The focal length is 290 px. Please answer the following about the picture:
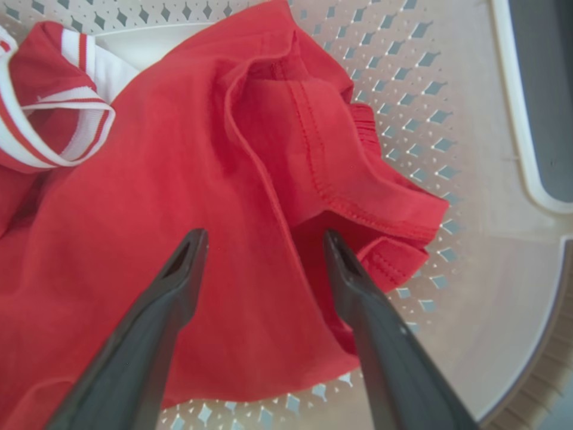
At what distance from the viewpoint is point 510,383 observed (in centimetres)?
10.2

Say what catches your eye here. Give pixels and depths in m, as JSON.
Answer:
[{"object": "basket wall", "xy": [476, 269], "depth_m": 0.128}, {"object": "red clothing", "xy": [148, 209], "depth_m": 0.118}]

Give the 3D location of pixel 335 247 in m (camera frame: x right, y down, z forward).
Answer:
(0.016, 0.011, 0.099)

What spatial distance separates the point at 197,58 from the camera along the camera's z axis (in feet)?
0.433

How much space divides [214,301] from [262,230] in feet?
0.121

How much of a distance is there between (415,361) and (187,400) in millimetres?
101

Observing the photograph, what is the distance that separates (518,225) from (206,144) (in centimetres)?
12.7

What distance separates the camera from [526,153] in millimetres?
112

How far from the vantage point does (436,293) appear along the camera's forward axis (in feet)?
0.450

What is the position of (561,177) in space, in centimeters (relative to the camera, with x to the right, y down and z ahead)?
(29.3, -4.0, 31.8)

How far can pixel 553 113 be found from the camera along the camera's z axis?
310 millimetres

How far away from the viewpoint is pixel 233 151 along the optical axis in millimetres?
113

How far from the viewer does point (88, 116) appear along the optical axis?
0.139 metres

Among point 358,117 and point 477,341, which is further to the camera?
point 358,117

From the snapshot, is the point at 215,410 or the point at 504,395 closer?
the point at 504,395

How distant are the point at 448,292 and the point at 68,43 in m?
0.226

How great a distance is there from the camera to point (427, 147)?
0.469 ft

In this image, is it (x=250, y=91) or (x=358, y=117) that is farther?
(x=358, y=117)
